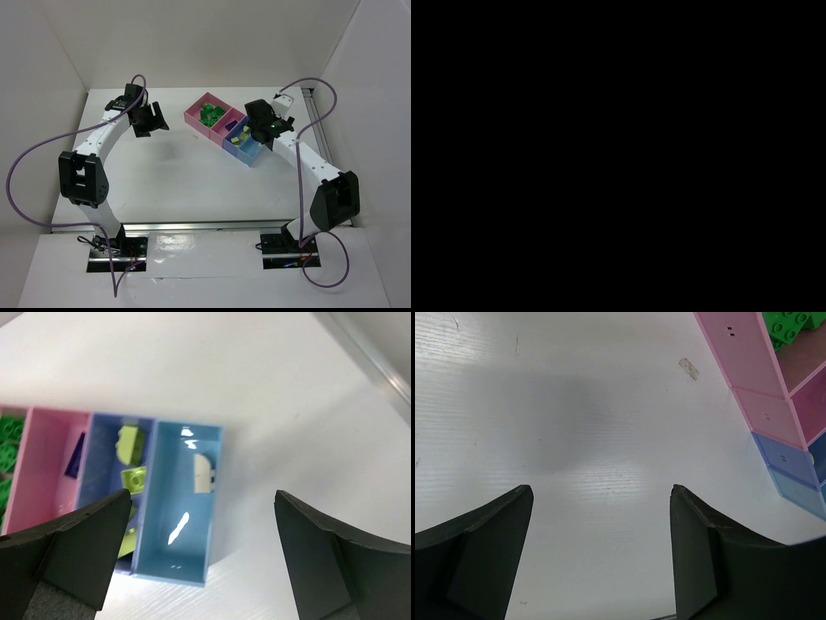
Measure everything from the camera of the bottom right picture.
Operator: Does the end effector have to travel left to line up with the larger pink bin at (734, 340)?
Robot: No.
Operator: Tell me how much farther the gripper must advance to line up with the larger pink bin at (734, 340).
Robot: 0.166 meters.
